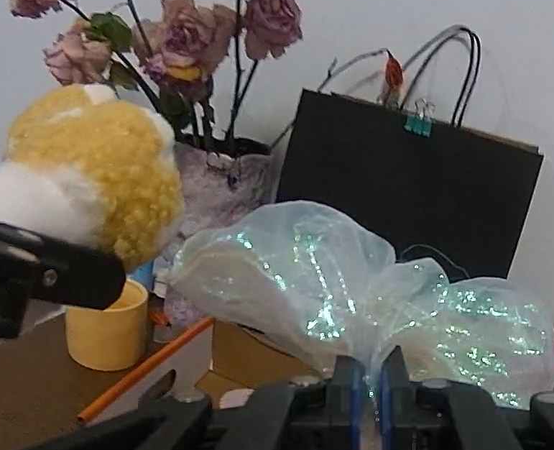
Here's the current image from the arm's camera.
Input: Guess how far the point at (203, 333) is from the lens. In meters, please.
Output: I'd say 0.559 m.
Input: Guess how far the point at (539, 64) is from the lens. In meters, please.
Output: I'd say 0.519 m.
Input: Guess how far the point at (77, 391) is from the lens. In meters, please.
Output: I'd say 0.517 m.
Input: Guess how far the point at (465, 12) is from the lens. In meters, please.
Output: I'd say 0.546 m.
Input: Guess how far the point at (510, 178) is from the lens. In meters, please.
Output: I'd say 0.448 m.
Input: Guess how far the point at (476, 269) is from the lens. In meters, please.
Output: I'd say 0.476 m.
